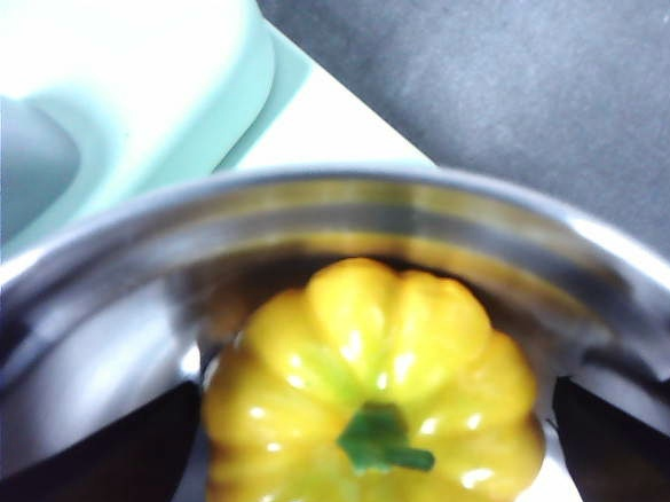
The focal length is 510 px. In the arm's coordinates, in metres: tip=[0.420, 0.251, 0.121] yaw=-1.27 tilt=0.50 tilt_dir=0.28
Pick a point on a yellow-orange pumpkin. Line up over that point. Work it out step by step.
Yellow-orange pumpkin: at (372, 401)
Going straight down, the gripper lands at: (379, 397)
Gap right in the image ≈ -0.002 m
Gap up in the image ≈ 0.002 m
Image right, in the arm's axes = (cos(yaw), sin(yaw)) = (cos(-1.27), sin(-1.27)) = (0.296, -0.955)
Image up, in the arm's axes = (-sin(yaw), cos(yaw)) = (0.955, 0.296)
Move = gap right × image right + gap up × image up = -0.002 × (0.296, -0.955) + 0.002 × (0.955, 0.296) = (0.001, 0.003) m
Goal = tip + move = (0.420, 0.251) + (0.001, 0.003) = (0.421, 0.254) m
Length of the move = √(0.001² + 0.003²) = 0.003 m
Already lined up (within 0.02 m)? 0.003 < 0.02, so yes
